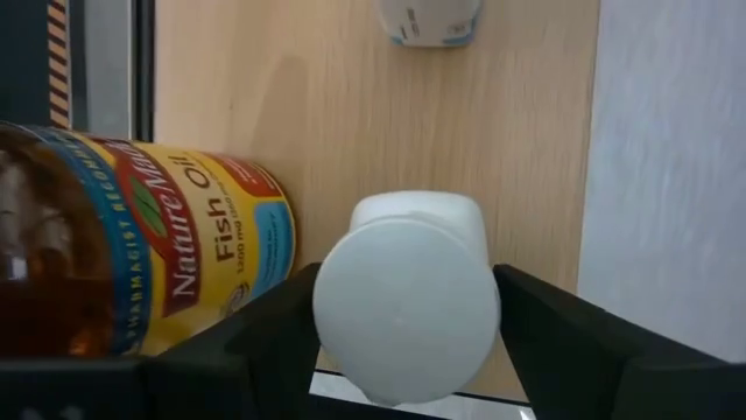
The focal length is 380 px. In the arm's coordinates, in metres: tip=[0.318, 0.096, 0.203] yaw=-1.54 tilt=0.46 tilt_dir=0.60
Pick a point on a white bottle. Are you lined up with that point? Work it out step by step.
White bottle: at (423, 22)
Going straight down, the gripper lands at: (411, 279)
Gap right in the picture: about -0.001 m
Gap up in the picture: about 0.095 m
Picture right, in the arm's axes = (cos(yaw), sin(yaw)) = (cos(-1.54), sin(-1.54)) = (0.031, -1.000)
Picture up, in the arm's axes = (-sin(yaw), cos(yaw)) = (1.000, 0.031)
Move = gap right * picture right + gap up * picture up = -0.001 * (0.031, -1.000) + 0.095 * (1.000, 0.031) = (0.095, 0.004) m
Goal = tip + move = (0.318, 0.096) + (0.095, 0.004) = (0.413, 0.100) m
Distance to move = sqrt(0.095^2 + 0.004^2) = 0.095 m
Lined up (within 0.02 m)? 0.095 >= 0.02, so no
